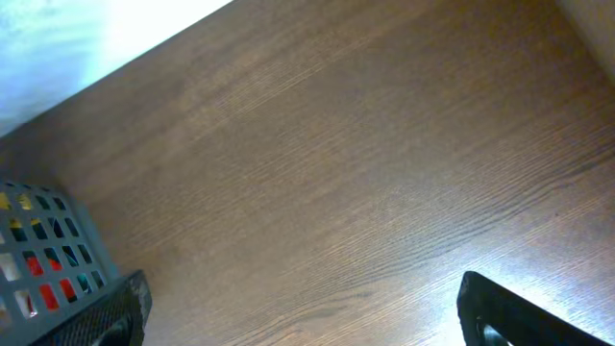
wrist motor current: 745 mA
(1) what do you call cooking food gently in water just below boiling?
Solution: simmering
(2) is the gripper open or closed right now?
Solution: it's open
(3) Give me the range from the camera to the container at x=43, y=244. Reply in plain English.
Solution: The distance from the camera to the container at x=43, y=244 is 32 cm.
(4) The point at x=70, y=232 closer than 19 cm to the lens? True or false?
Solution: False
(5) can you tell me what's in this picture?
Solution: a brown wood-grain surface with part of a grey basket holding colourful things on the left, a pale bluish-white area in the top left corner, and two dark gripper tips at the bottom.
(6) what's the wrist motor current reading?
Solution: 745 mA
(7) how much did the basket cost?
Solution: can't tell from a photo
